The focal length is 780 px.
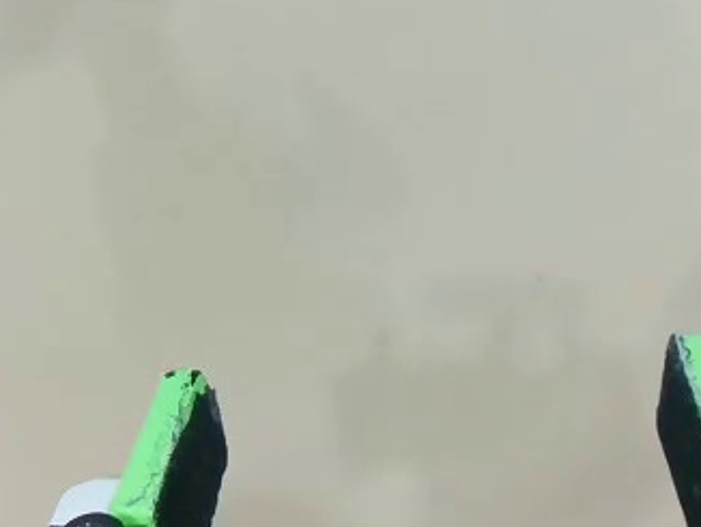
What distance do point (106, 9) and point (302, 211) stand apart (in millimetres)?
206

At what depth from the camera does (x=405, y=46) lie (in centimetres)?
48.9

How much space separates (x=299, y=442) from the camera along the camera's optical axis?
1.442ft

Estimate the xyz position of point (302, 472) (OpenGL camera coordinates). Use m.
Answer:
(-0.028, -0.119, -0.436)

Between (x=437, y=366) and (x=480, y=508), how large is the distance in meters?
0.085

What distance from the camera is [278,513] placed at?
1.416ft

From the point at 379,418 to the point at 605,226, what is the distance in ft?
0.573

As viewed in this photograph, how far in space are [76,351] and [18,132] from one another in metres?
0.156

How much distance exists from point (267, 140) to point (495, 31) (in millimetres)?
164

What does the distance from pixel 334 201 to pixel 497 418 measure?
0.160 m

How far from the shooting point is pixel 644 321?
438mm

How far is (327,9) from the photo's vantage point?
1.635ft

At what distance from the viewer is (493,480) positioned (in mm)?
427

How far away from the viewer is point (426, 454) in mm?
433

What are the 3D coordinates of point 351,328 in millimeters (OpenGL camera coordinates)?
(1, -37, -451)

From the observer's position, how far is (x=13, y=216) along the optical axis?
48.1cm

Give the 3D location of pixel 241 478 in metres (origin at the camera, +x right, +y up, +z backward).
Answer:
(-0.062, -0.125, -0.437)

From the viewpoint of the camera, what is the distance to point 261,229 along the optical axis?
1.535ft
